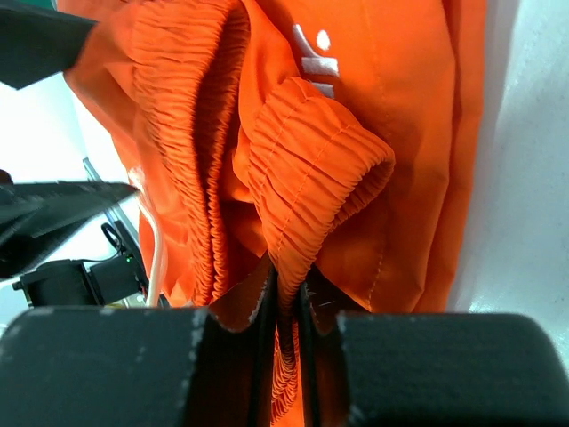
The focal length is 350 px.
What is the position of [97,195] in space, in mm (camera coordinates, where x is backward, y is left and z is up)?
(-143, 85, 7)

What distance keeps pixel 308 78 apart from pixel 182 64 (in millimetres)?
51

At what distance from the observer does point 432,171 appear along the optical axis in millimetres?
109

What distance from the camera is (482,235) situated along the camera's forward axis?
115mm

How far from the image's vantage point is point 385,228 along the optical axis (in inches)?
5.04

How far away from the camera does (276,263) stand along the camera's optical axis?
113mm

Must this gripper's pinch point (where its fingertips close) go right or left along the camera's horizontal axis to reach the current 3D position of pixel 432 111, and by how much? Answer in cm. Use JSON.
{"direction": "right", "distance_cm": 4.0}

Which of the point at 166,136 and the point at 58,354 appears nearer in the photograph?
the point at 58,354

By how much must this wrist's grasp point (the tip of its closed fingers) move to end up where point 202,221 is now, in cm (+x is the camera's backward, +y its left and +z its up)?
(-0.9, 4.4, 1.3)

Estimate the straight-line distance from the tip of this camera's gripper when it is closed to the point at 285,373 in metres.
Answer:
0.049

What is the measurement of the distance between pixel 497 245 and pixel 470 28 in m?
0.065

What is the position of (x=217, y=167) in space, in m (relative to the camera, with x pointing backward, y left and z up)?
(-0.151, 0.036, 0.019)

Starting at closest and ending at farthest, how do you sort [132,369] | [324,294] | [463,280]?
[132,369] → [324,294] → [463,280]

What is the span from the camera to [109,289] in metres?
0.475

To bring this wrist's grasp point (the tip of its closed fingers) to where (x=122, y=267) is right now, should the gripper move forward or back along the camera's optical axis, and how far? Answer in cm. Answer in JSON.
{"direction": "forward", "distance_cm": 34.4}

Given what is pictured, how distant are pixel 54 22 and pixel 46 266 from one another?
0.380 meters

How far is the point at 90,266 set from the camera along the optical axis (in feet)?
1.550

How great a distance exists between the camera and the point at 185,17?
0.134 metres

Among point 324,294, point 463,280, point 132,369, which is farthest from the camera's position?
point 463,280

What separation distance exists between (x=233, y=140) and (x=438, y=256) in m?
0.095

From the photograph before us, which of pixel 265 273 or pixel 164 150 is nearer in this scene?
pixel 265 273

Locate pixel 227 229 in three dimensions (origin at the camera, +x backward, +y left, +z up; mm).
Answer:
(-162, 34, -8)

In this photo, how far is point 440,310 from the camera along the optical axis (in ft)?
0.431

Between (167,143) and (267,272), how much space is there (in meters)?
0.079

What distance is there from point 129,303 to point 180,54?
44.5 centimetres

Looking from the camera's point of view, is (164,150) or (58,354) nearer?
(58,354)

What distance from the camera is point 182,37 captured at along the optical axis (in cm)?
13.5
